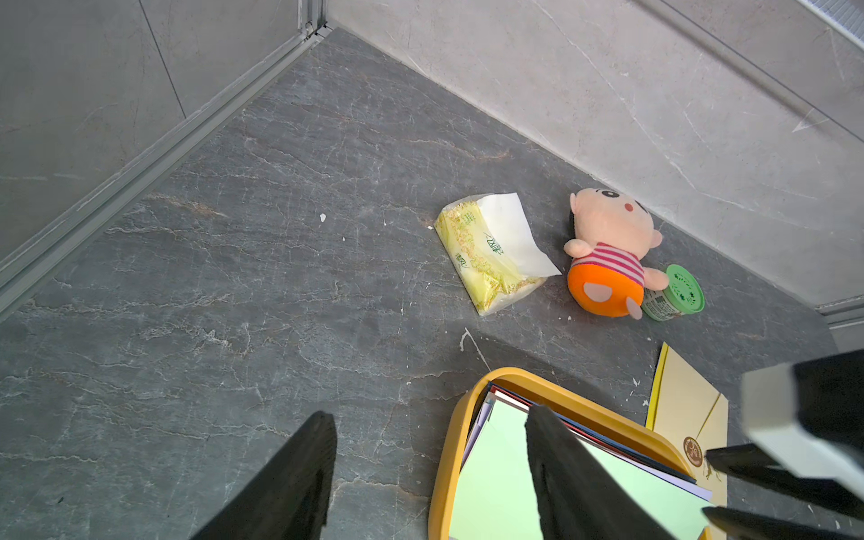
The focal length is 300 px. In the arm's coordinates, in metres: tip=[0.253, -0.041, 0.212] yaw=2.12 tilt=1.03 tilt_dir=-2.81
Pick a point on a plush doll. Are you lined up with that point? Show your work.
Plush doll: pixel (616, 235)
Spot straight below the gripper: (352, 439)
Gap right in the image ~ 0.298 m
Gap up in the image ~ 0.215 m
Image right, in the arm's axes = (cos(yaw), sin(yaw)) = (cos(2.12), sin(2.12)) = (-0.522, 0.853)
Image up, in the arm's axes = (-sin(yaw), cos(yaw)) = (-0.853, -0.522)
Move = gap right * image right + gap up * image up = 0.298 * (-0.522, 0.853) + 0.215 * (-0.853, -0.522) = (-0.339, 0.142) m
New position = tip + move = (0.253, -0.041) + (-0.339, 0.142) = (-0.086, 0.101) m
Length of the move = sqrt((-0.339)**2 + 0.142**2) = 0.368 m
Lined up (within 0.02 m)? 0.368 >= 0.02, so no
